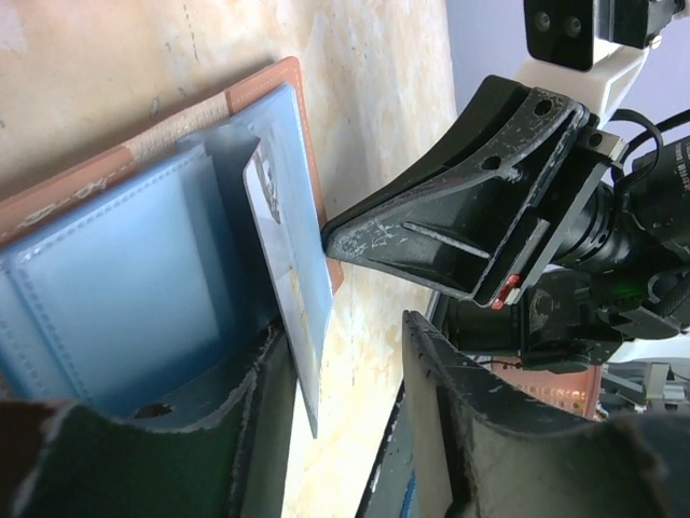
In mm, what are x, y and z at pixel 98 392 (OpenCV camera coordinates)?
(-47, 25, 89)

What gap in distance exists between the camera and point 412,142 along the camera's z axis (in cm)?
37.9

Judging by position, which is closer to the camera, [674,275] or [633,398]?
[674,275]

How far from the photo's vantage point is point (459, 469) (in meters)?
0.07

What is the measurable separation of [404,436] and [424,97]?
29.0 cm

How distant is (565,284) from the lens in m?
0.40

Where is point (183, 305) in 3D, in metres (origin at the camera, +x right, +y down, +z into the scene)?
(-0.039, 0.011, 0.111)

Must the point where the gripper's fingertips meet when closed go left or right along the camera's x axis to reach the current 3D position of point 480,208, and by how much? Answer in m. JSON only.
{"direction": "right", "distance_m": 0.063}

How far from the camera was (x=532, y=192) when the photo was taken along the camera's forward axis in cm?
21.0

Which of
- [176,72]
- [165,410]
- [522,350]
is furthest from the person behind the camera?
[522,350]

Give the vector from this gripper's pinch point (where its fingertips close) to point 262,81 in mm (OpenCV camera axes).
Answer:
(-30, -81, 12)

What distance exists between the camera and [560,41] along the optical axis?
8.57 inches

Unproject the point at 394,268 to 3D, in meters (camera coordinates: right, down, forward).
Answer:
(0.022, 0.004, 0.211)

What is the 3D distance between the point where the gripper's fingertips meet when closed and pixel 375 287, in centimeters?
13.8

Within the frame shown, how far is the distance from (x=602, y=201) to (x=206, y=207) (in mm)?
216

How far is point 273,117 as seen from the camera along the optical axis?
15.6cm

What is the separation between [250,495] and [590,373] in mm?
831

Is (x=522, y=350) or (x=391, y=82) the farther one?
(x=522, y=350)

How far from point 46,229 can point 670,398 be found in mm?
1137

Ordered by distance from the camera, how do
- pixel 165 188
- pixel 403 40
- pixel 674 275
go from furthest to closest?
pixel 403 40, pixel 674 275, pixel 165 188

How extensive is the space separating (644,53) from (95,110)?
230mm

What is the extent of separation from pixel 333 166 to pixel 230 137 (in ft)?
0.34

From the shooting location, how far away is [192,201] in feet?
0.37

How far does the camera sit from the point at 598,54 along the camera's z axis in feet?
0.68

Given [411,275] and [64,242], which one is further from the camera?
[411,275]

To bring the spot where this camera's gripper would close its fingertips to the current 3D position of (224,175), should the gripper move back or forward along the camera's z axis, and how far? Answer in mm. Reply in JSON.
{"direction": "back", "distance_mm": 23}

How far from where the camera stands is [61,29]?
9.9cm
